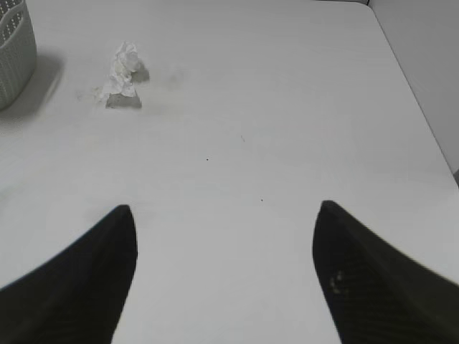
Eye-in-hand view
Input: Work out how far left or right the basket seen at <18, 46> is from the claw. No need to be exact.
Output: 9 inches left
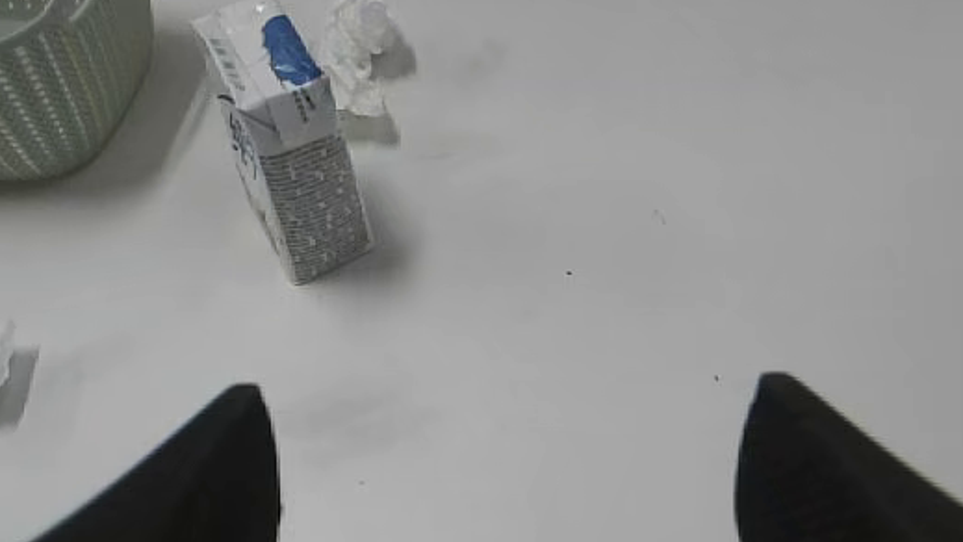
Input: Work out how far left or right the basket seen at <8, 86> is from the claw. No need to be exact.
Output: 8 inches left
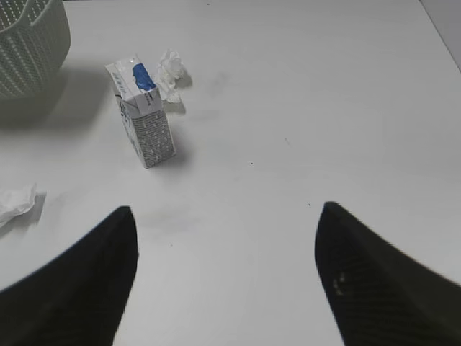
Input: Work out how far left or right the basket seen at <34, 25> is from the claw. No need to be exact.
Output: 8 inches left
